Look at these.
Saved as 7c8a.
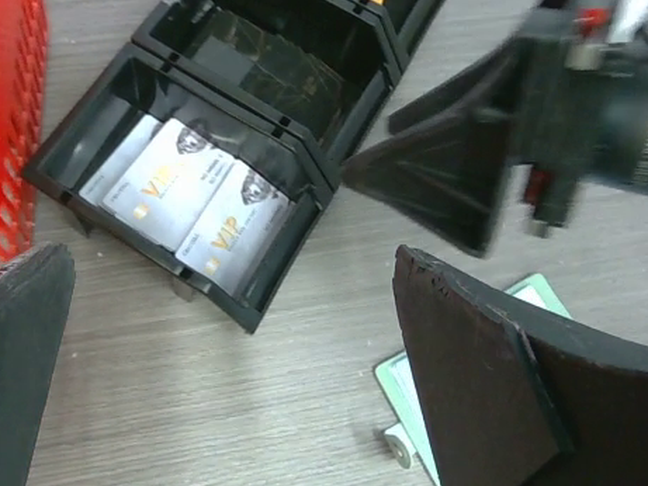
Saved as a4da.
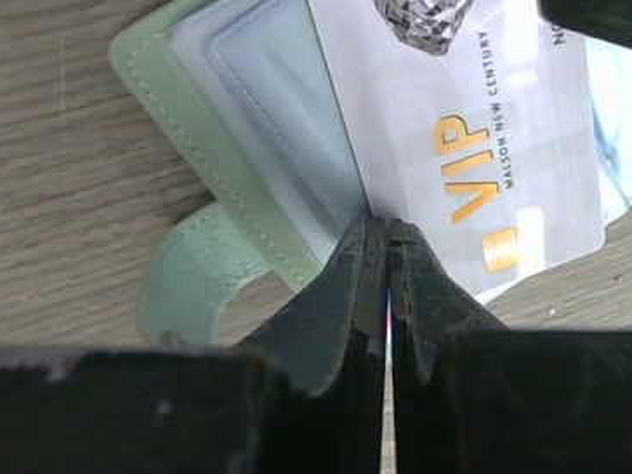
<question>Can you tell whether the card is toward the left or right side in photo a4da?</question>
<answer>right</answer>
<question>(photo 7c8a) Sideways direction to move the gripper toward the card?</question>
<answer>left</answer>
